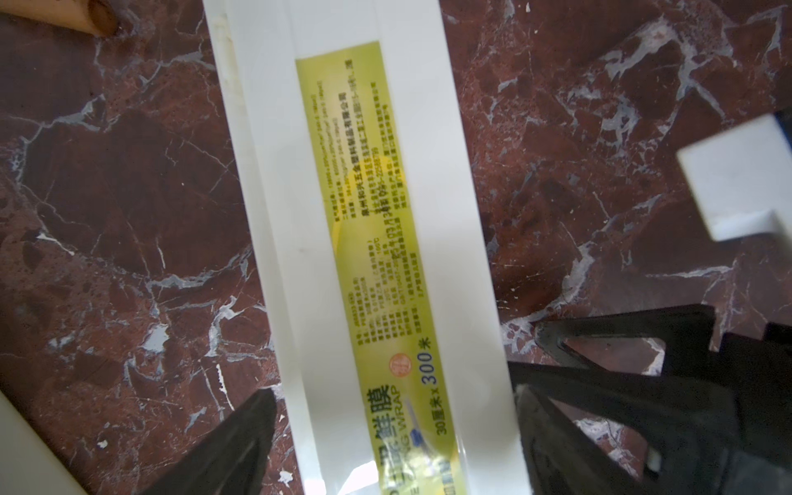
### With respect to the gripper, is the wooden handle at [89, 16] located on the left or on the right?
left

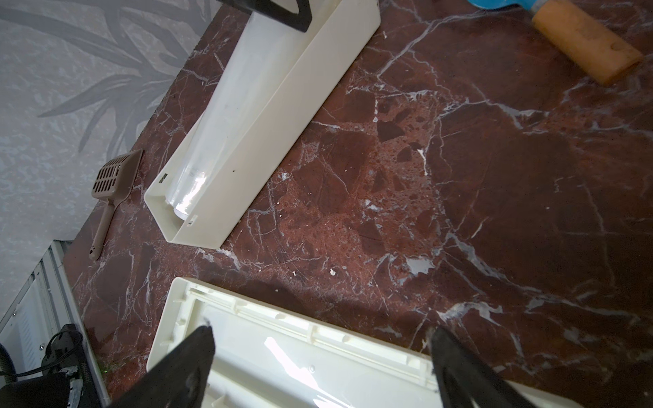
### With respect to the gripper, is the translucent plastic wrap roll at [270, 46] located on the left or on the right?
left

